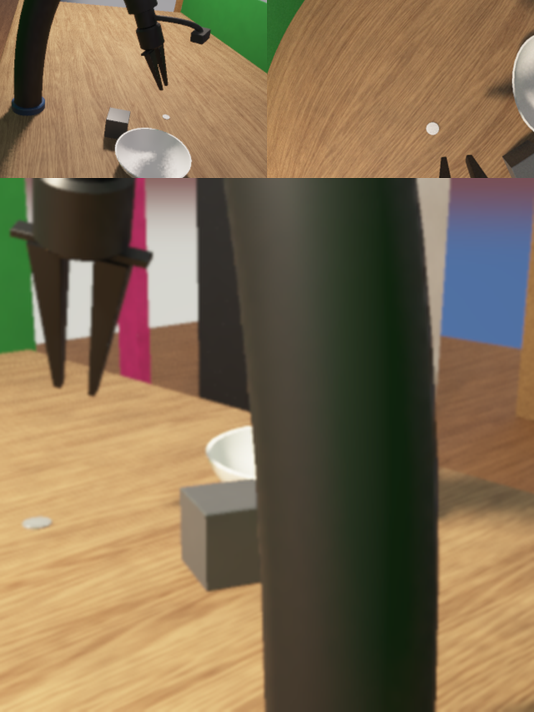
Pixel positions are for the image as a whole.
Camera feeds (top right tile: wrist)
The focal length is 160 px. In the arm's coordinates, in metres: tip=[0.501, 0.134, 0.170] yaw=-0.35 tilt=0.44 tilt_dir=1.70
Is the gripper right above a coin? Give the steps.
Coin: pixel (432, 128)
Spot straight below the gripper: (456, 135)
Error right in the picture ≈ -0.042 m
Error up in the picture ≈ 0.013 m
Picture right, in the arm's axes = (cos(yaw), sin(yaw)) = (cos(-0.35), sin(-0.35)) = (0.939, -0.343)
Picture up, in the arm's axes = (-sin(yaw), cos(yaw)) = (0.343, 0.939)
Move = error right × picture right + error up × picture up = -0.042 × (0.939, -0.343) + 0.013 × (0.343, 0.939) = (-0.035, 0.027) m
Goal = tip + move = (0.501, 0.134) + (-0.035, 0.027) = (0.466, 0.161) m
Distance to move = √((-0.035)² + 0.027²) = 0.044 m
Lined up (within 0.02 m)? 0.044 ≥ 0.02, so no
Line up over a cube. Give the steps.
Cube: pixel (526, 165)
Spot straight below the gripper: (456, 135)
Error right in the picture ≈ 0.111 m
Error up in the picture ≈ -0.042 m
Picture right, in the arm's axes = (cos(yaw), sin(yaw)) = (cos(-0.35), sin(-0.35)) = (0.939, -0.343)
Picture up, in the arm's axes = (-sin(yaw), cos(yaw)) = (0.343, 0.939)
Move = error right × picture right + error up × picture up = 0.111 × (0.939, -0.343) + (-0.042) × (0.343, 0.939) = (0.090, -0.078) m
Goal = tip + move = (0.501, 0.134) + (0.090, -0.078) = (0.591, 0.056) m
Distance to move = √(0.090² + (-0.078)²) = 0.119 m
Lined up before moving (within 0.02 m)? 0.119 ≥ 0.02, so no
